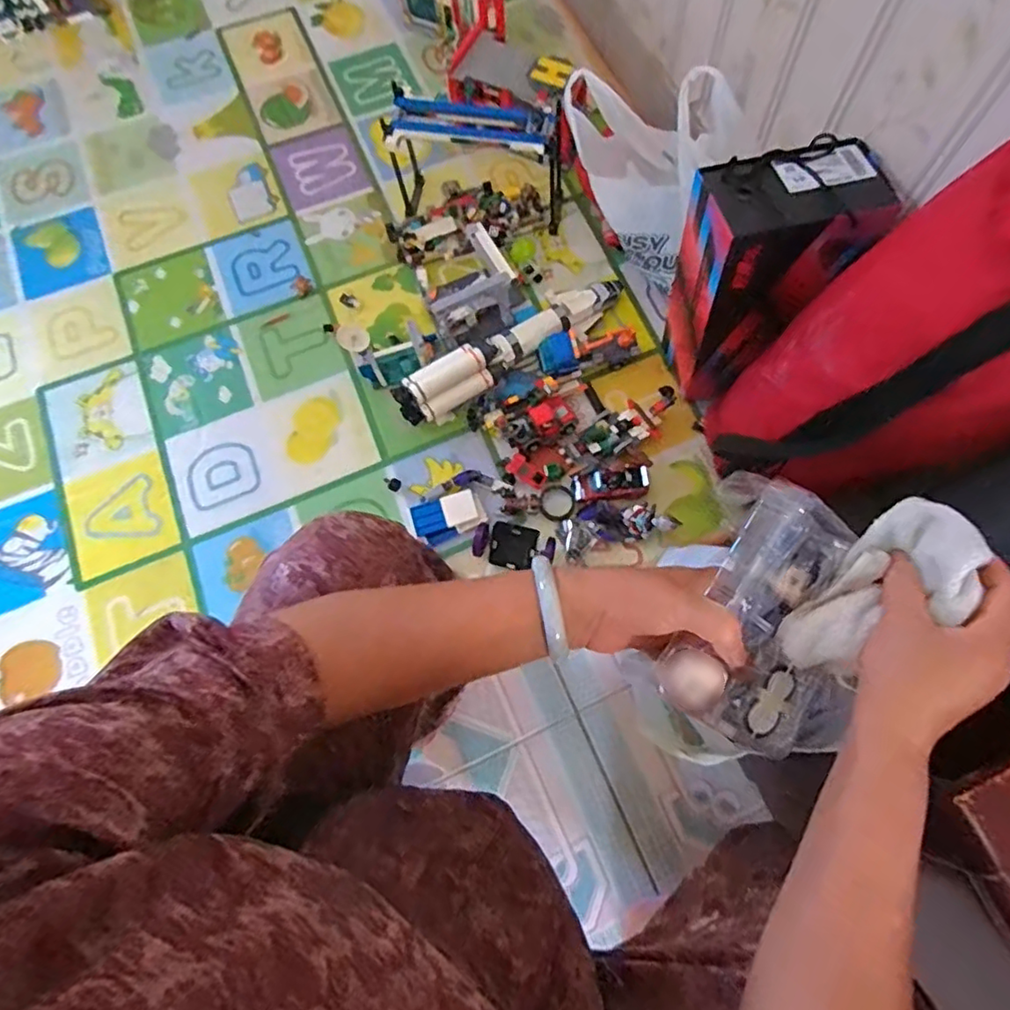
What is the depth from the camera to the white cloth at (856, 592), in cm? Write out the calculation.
Opposite edges: (948, 506), (798, 669)
Physical span across the line of sight ≈ 14.7 cm
Span in the image = sqrt((948 - 798)^2 + (669 - 506)^2) = 222 px
Focal length ≈ 600 px
Depth = focal length * physical span / span in the image = 600 * 14.7 / 222 = 39.7 cm
